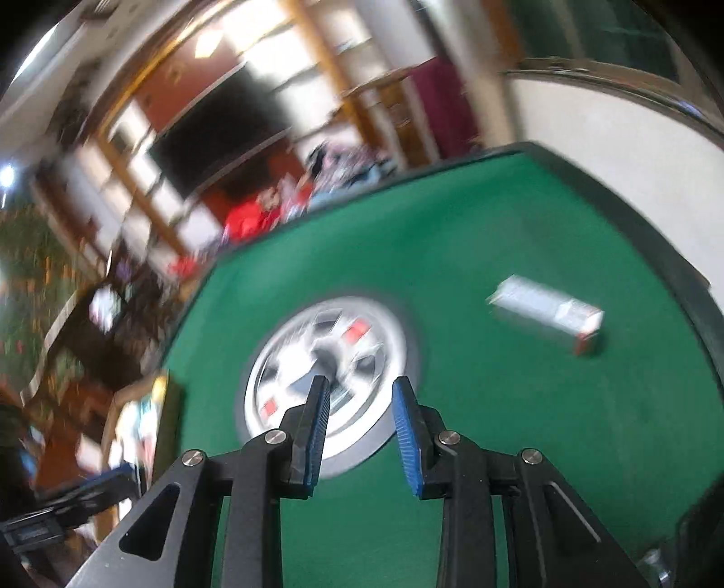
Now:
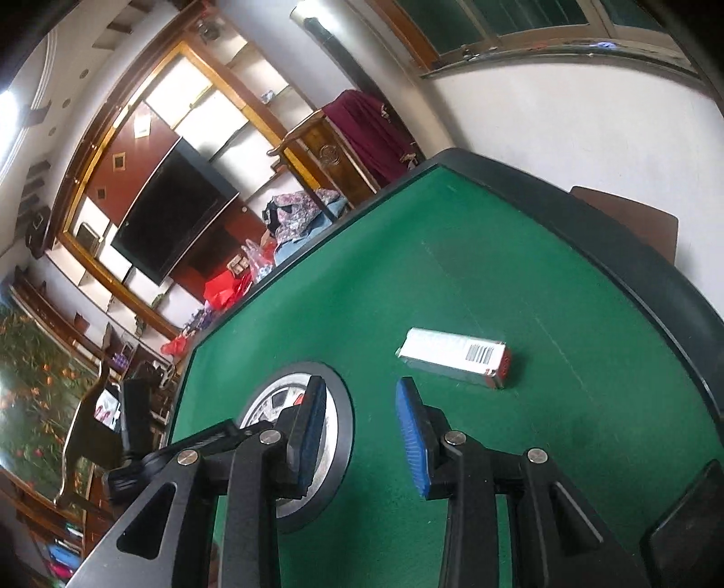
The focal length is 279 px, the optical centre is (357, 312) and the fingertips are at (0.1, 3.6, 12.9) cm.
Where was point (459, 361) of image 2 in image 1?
[553, 319]
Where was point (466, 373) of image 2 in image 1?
[556, 333]
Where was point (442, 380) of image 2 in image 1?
[527, 337]
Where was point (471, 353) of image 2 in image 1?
[567, 314]
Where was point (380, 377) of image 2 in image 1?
[460, 321]
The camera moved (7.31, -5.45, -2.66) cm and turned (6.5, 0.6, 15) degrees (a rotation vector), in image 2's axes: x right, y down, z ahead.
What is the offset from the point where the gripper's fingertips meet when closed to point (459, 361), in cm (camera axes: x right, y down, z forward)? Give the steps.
Match in image 1: (553, 319)
Lens distortion: too large to triangulate
Depth ≈ 20.6 cm
Right of the camera ≈ 8.0 cm
Down from the camera ≈ 3.8 cm
From the fingertips = (right, down, depth) − fingertips = (8.0, 3.8, 20.6) − (0.1, 3.6, 12.9) = (7.9, 0.2, 7.7) cm
Between the fingers? no
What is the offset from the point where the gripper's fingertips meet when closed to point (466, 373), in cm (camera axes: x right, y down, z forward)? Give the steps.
Match in image 1: (556, 333)
Lens distortion: too large to triangulate
Depth ≈ 20.4 cm
Right of the camera ≈ 8.5 cm
Down from the camera ≈ 4.8 cm
From the fingertips = (right, down, depth) − fingertips = (8.5, 4.8, 20.4) − (0.1, 3.6, 12.9) = (8.4, 1.2, 7.5) cm
Between the fingers? no
